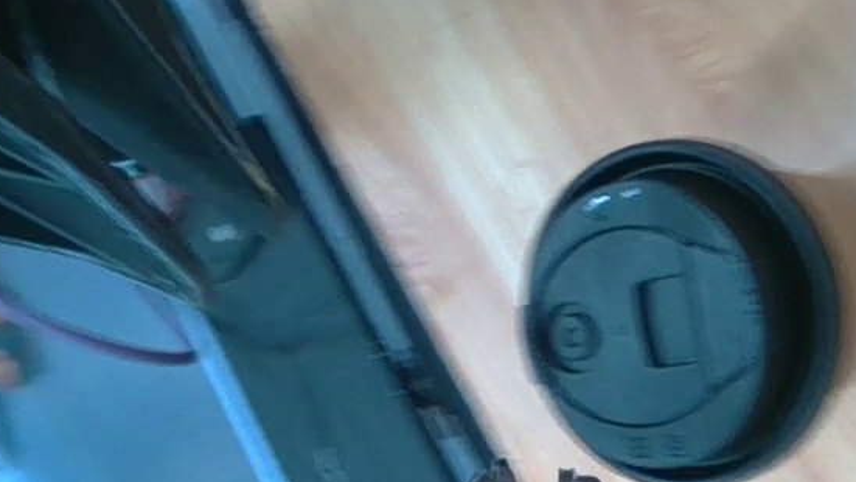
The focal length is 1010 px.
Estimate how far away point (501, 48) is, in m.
0.40
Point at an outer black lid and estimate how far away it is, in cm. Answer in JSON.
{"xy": [682, 291], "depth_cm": 23.9}
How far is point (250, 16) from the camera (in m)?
0.50
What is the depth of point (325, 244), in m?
0.49
